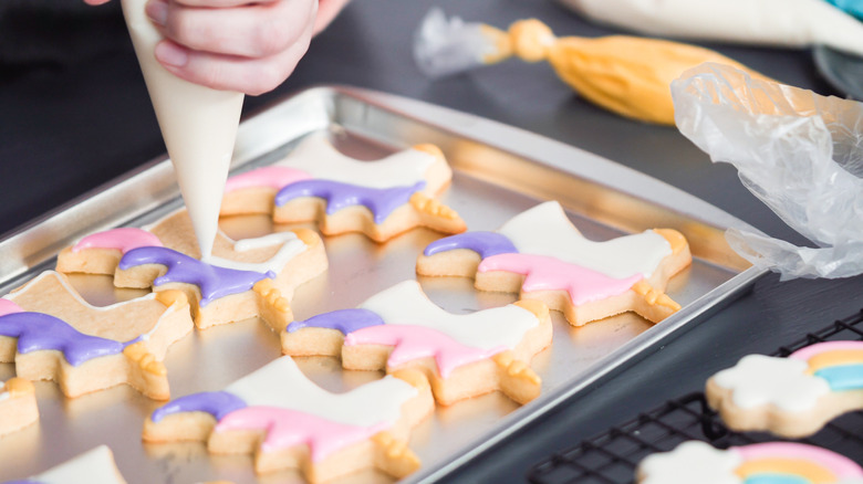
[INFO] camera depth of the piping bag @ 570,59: 86.2 cm.
